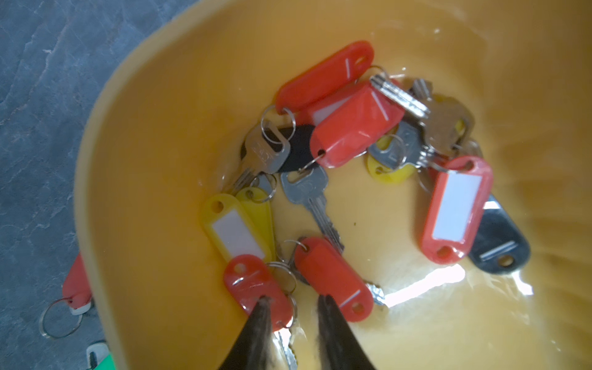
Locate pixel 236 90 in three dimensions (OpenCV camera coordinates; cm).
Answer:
(-2.4, -3.7, 8.5)

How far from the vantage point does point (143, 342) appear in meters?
0.067

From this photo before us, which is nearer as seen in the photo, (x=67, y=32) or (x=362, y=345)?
(x=362, y=345)

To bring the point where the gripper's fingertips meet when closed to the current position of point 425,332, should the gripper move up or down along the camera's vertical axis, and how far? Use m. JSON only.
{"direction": "down", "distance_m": 0.020}

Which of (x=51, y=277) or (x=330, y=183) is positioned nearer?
(x=330, y=183)

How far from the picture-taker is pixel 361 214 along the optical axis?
0.110 m

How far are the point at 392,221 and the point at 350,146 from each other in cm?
4.4

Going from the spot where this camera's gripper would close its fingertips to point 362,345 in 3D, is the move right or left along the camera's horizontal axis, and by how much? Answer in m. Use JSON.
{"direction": "right", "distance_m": 0.037}

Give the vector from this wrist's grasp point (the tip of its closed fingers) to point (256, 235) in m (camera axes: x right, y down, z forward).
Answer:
(-0.021, -0.026, 0.017)

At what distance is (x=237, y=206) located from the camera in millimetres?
112

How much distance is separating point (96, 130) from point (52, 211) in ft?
0.499

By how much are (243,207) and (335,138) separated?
0.195ft

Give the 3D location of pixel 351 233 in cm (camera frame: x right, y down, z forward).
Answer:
(3.1, 2.4, 11.1)

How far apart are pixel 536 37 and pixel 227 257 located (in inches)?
5.80

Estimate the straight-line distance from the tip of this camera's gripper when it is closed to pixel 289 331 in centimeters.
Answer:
3.5

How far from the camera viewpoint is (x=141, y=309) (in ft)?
0.229

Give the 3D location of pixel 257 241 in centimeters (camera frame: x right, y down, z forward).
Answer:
(-2.0, 2.8, 11.2)

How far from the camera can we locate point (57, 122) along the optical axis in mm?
149

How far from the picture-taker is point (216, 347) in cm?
8.9

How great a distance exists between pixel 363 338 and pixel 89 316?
19.0 cm

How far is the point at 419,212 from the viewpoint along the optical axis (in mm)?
105

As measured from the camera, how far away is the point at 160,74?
0.206ft

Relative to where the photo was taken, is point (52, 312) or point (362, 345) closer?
point (362, 345)

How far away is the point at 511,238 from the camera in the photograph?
0.094 m

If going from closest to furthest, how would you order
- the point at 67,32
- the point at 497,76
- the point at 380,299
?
the point at 497,76 < the point at 380,299 < the point at 67,32

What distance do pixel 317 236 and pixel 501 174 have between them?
0.090m

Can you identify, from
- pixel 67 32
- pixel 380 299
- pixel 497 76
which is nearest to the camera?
pixel 497 76
